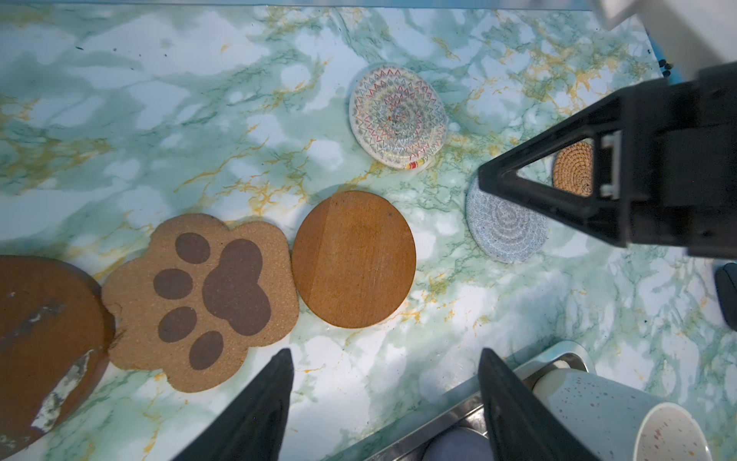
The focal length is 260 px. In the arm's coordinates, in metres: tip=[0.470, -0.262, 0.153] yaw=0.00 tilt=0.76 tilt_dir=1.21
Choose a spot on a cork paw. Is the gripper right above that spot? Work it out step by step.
Cork paw: at (200, 301)
Where the gripper would land: (332, 317)
Offset right in the picture ≈ -0.097 m
Offset up in the picture ≈ 0.013 m
Picture right, in the arm's axes = (cos(yaw), sin(yaw)) = (cos(0.00), sin(0.00)) = (1.000, 0.000)
Picture up, in the arm's axes = (-sin(yaw), cos(yaw)) = (0.000, 1.000)
Move = offset right × picture right + offset up × picture up = -0.097 × (1.000, 0.000) + 0.013 × (0.000, 1.000) = (-0.097, 0.013) m
New position = tip + move = (0.470, -0.262) + (-0.097, 0.013) = (0.373, -0.249) m
Length of the move = √((-0.097)² + 0.013²) = 0.098 m
Lined up (within 0.02 m)? 0.098 ≥ 0.02, so no
